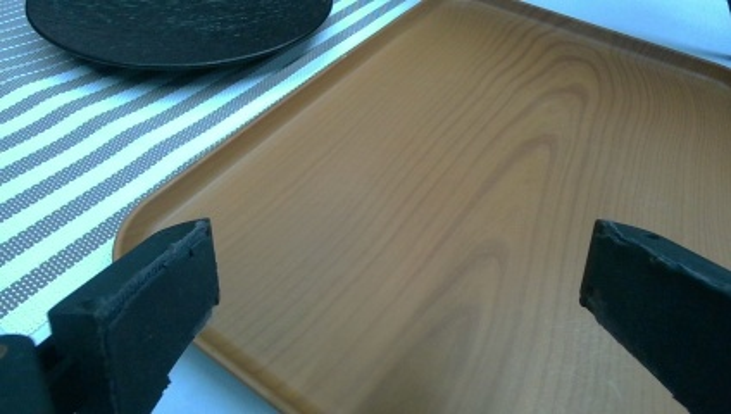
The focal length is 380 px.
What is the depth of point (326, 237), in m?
0.18
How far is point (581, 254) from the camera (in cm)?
18.2
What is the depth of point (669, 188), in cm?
21.7
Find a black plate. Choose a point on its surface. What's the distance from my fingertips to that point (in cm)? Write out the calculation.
Where the fingertips would meet: pixel (397, 232), depth ≈ 11.4 cm
Black plate: pixel (171, 30), depth ≈ 27.2 cm
Forward = object depth − fingertip depth = 27.2 − 11.4 = 15.8 cm
Right of the fingertips ≈ -15.2 cm
Down from the fingertips ≈ -13.7 cm
Distance = √(forward² + right² + down²) = √(15.8² + (-15.2)² + (-13.7)²) = 25.9 cm
